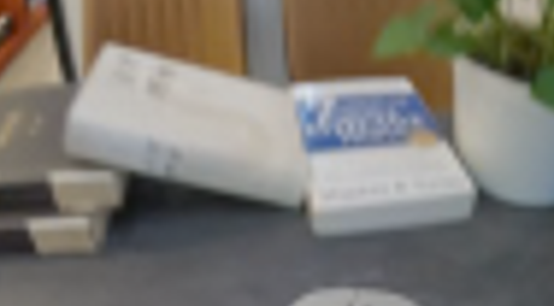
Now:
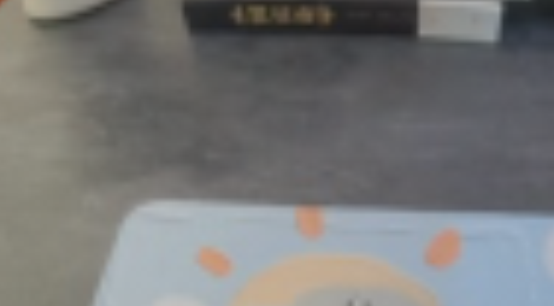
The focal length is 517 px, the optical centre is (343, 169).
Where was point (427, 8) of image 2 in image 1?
[36, 231]
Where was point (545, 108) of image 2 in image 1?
out of view
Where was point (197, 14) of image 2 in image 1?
out of view
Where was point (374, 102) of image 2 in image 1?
out of view
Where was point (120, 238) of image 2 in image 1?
out of view
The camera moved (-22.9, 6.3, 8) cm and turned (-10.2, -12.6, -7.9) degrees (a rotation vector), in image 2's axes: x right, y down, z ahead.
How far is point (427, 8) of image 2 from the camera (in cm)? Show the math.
Same point in image 1: (36, 231)
Lens distortion: too large to triangulate
Estimated depth ≈ 34.8 cm
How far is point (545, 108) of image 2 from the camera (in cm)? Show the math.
Same point in image 1: out of view, so can't triangulate
Estimated depth ≈ 31.1 cm
